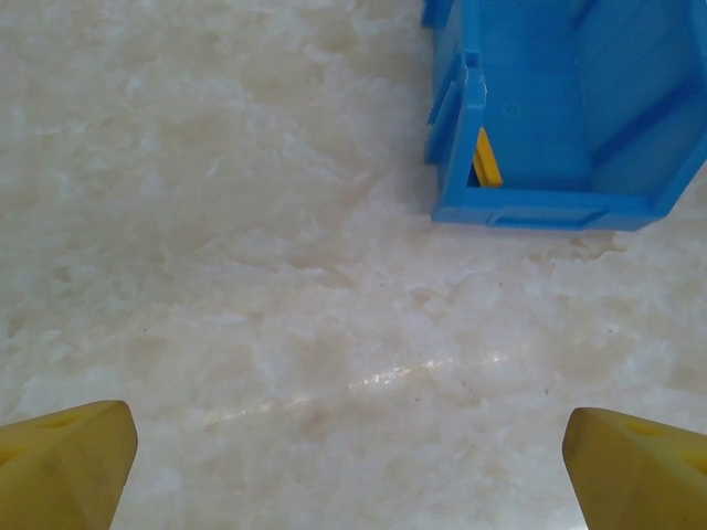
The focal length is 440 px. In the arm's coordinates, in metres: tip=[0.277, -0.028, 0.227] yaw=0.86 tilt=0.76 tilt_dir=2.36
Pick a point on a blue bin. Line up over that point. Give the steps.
Blue bin: pixel (586, 91)
Spot straight below the gripper: (327, 410)
Gap right in the picture ≈ 0.215 m
Gap up in the picture ≈ 0.259 m
Picture right, in the arm's axes = (cos(yaw), sin(yaw)) = (cos(0.86), sin(0.86)) = (0.652, 0.758)
Picture up, in the arm's axes = (-sin(yaw), cos(yaw)) = (-0.758, 0.652)
Move = gap right × picture right + gap up × picture up = 0.215 × (0.652, 0.758) + 0.259 × (-0.758, 0.652) = (-0.056, 0.332) m
New position = tip + move = (0.277, -0.028) + (-0.056, 0.332) = (0.221, 0.304) m
Distance to move = √((-0.056)² + 0.332²) = 0.337 m
Lined up before moving (within 0.02 m)? 0.337 ≥ 0.02, so no
